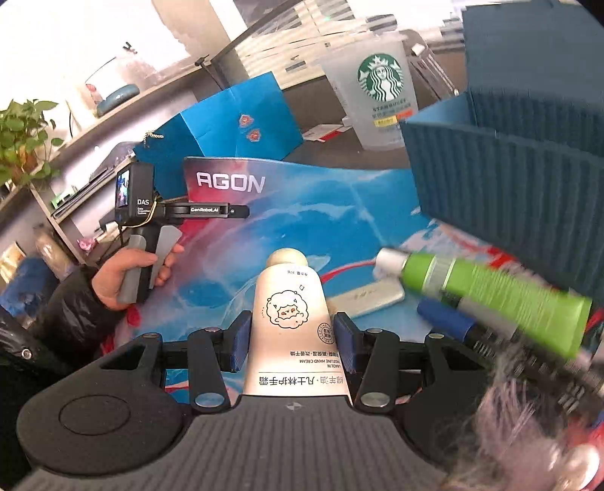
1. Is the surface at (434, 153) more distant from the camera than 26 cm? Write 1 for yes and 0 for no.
0
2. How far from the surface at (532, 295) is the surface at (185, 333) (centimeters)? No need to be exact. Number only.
29
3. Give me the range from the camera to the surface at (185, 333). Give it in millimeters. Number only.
262
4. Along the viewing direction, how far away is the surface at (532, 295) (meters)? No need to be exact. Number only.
0.12
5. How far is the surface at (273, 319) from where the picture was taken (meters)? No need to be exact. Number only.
0.11
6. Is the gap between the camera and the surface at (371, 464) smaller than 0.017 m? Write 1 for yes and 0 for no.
0
